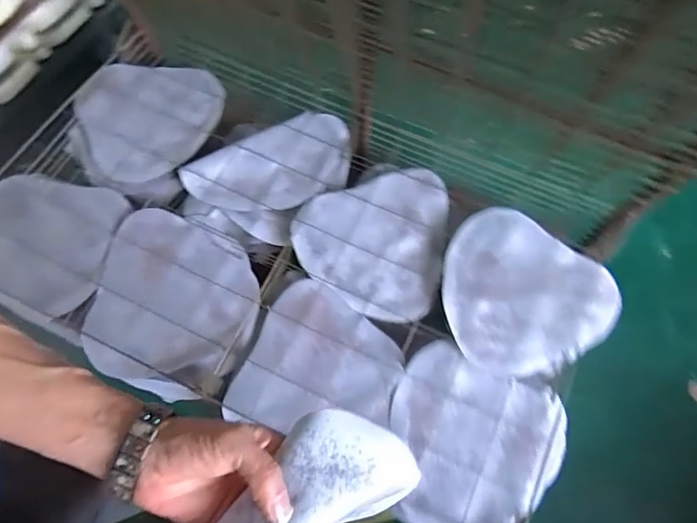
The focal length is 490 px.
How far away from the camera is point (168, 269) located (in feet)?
3.126

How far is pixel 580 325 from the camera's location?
3.117 ft

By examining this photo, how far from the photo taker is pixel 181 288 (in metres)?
0.951

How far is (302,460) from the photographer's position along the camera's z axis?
1.173ft

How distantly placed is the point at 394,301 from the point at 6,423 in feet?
2.424

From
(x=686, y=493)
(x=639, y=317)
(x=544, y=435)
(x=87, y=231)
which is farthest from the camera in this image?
(x=639, y=317)

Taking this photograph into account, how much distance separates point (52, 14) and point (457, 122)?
1.253 metres

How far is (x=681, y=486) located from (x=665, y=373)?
303 millimetres

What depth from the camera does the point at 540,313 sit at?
37.62 inches

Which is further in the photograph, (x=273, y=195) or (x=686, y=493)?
(x=686, y=493)

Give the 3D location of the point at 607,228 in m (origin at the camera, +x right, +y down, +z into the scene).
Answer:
(0.567, -0.071, 1.064)

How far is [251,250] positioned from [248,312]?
17.6 cm

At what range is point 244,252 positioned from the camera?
1039mm

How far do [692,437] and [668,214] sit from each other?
0.634 metres

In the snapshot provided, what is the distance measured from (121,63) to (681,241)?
63.59 inches

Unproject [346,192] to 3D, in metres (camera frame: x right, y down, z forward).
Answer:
(-0.005, -0.153, 1.078)

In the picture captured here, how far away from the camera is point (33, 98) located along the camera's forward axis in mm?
1572

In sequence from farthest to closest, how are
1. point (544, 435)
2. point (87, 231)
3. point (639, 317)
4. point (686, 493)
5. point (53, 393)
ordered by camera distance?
point (639, 317)
point (686, 493)
point (87, 231)
point (544, 435)
point (53, 393)

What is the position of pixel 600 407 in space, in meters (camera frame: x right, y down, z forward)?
(0.763, 0.440, 1.471)

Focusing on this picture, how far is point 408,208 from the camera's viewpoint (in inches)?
41.35

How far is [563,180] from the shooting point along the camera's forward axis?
3.275 ft

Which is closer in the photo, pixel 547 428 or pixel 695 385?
pixel 547 428
